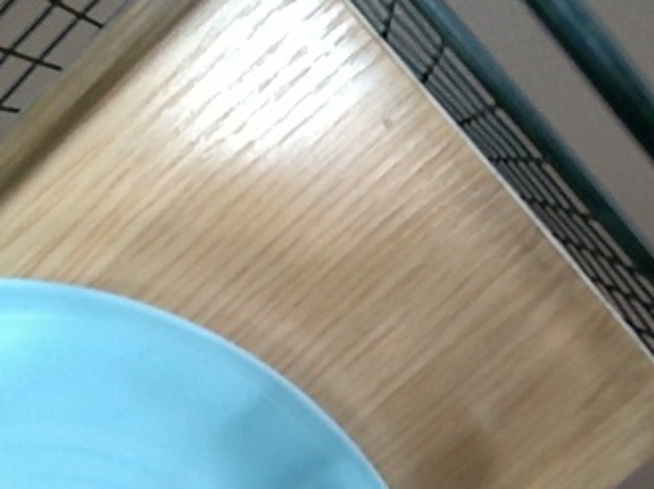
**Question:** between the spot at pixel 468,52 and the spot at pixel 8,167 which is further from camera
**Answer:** the spot at pixel 8,167

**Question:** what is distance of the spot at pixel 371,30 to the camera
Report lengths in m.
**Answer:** 0.166 m

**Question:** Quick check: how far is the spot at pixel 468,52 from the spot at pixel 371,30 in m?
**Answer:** 0.043 m

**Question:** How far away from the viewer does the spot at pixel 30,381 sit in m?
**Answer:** 0.171 m

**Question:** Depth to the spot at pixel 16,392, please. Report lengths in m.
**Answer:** 0.172 m

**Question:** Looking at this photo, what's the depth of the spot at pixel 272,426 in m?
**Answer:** 0.167 m

